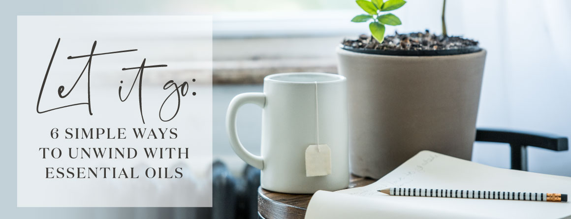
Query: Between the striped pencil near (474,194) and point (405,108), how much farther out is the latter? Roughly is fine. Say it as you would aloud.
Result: nine centimetres
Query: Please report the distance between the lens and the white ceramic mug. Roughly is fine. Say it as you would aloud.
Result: sixty-three centimetres
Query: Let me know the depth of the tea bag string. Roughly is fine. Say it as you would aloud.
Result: sixty-three centimetres
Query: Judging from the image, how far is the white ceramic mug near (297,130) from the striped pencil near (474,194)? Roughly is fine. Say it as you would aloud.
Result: seventeen centimetres
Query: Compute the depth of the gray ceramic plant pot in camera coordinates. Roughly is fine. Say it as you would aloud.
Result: sixty-eight centimetres
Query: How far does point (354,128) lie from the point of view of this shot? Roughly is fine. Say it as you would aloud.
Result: seventy-two centimetres
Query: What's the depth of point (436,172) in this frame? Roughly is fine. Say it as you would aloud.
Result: sixty-five centimetres
